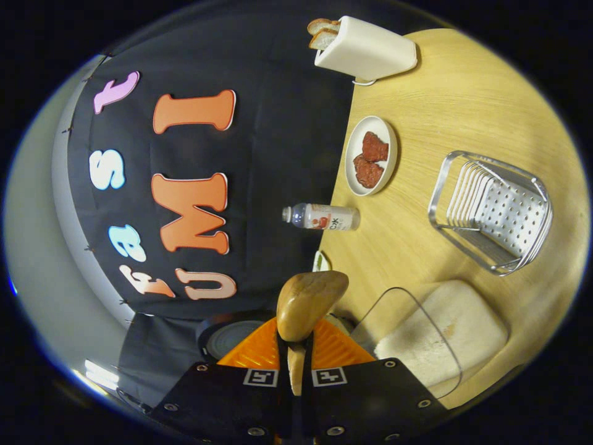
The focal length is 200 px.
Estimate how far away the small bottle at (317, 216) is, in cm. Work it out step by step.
Actual span: about 18.2 cm
Endpoints: (282, 213), (358, 220)
Span in pixels = sqrt((358 - 282)^2 + (220 - 213)^2) = 76 px
Distance from the camera = focal length * actual span / span in pixels = 200 * 18.2 / 76 = 47.9 cm
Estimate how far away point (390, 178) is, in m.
0.349
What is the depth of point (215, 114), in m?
0.497
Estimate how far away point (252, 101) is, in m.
0.495
